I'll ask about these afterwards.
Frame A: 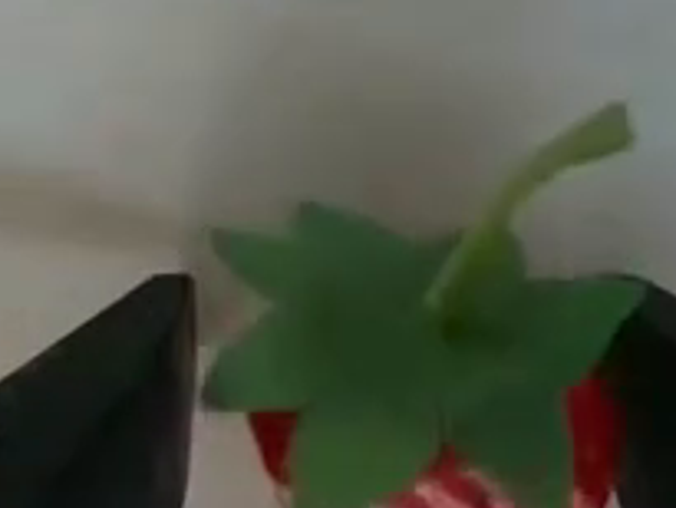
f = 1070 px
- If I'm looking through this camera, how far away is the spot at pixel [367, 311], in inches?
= 4
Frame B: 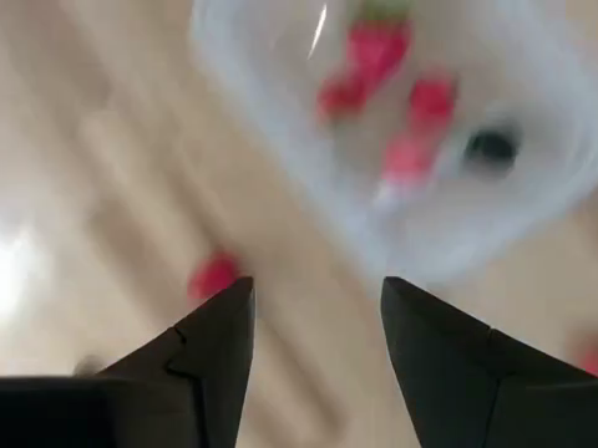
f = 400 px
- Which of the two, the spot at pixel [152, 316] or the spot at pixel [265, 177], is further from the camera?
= spot at pixel [152, 316]
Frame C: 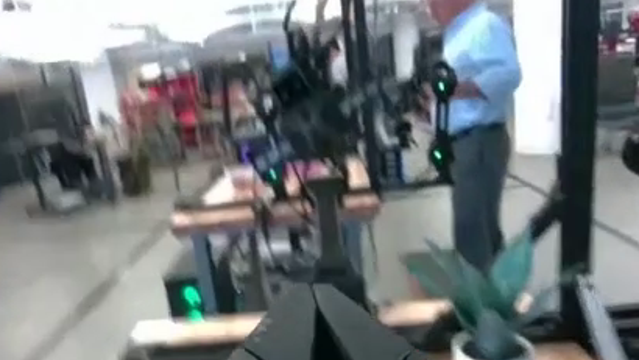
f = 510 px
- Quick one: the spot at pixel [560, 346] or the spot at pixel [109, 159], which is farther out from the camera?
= spot at pixel [109, 159]
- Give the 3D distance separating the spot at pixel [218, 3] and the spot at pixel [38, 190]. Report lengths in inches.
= 105
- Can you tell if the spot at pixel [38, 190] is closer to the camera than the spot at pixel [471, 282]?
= No.
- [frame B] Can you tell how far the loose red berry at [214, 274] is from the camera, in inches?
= 10
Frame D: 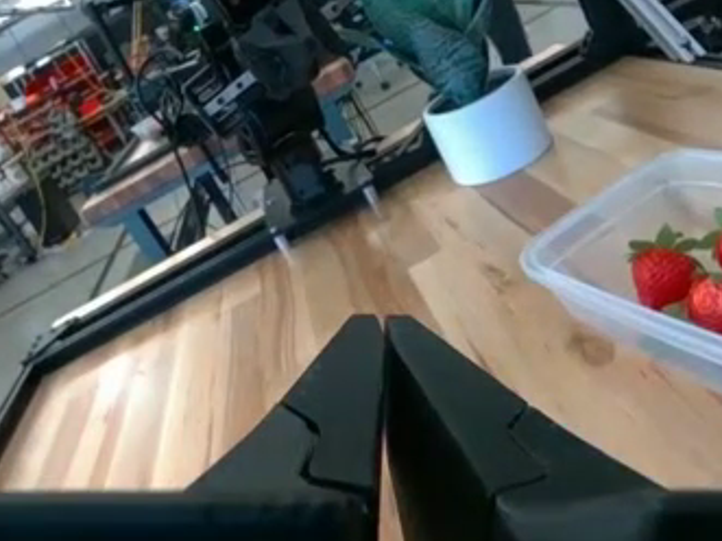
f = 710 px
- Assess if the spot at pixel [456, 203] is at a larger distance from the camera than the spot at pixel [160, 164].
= No.
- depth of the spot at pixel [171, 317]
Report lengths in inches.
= 29
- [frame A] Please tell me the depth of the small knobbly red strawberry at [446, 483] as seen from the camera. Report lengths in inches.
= 4
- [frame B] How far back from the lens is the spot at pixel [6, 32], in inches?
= 10
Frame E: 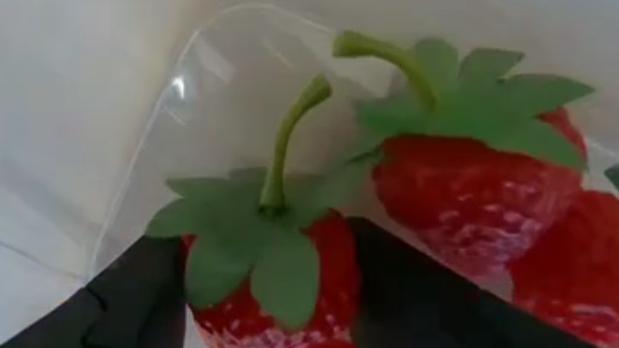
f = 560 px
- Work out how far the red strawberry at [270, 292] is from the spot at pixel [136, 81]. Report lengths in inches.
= 2
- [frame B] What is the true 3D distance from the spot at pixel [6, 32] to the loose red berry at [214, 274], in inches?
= 8
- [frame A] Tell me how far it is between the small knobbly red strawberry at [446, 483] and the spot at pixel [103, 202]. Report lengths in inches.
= 2
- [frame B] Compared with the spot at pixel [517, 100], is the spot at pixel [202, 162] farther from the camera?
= Yes.
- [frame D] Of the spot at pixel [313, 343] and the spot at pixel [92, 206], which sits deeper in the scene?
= spot at pixel [92, 206]
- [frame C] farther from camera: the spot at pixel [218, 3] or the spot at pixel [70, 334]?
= spot at pixel [218, 3]
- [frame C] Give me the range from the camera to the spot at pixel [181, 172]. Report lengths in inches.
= 203
